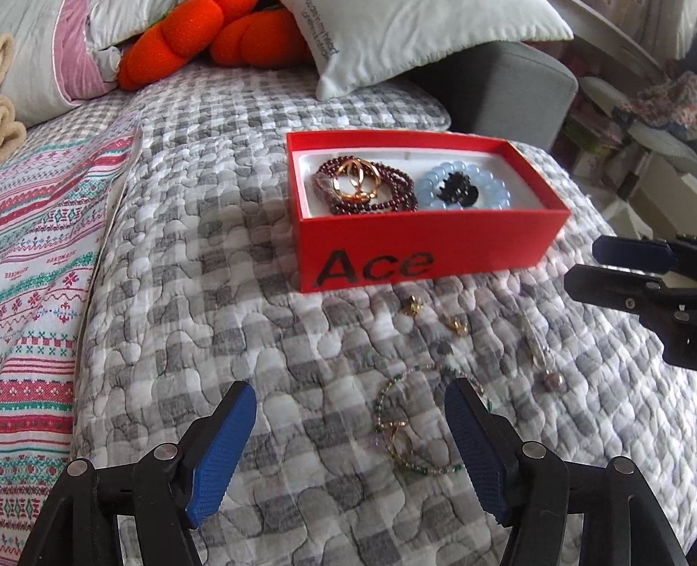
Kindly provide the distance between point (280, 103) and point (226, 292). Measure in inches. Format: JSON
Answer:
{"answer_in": 13.0}
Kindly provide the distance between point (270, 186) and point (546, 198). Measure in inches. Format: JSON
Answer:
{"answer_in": 8.5}
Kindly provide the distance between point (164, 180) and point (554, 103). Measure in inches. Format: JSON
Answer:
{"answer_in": 21.3}
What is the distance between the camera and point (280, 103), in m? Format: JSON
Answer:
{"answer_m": 0.401}
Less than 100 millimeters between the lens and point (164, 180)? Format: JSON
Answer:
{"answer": false}
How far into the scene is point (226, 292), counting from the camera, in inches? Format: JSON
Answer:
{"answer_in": 7.4}
